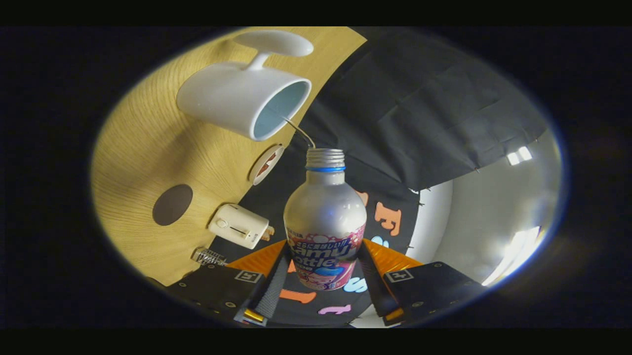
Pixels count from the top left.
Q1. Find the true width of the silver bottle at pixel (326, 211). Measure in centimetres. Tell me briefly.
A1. The silver bottle at pixel (326, 211): about 5.8 cm.

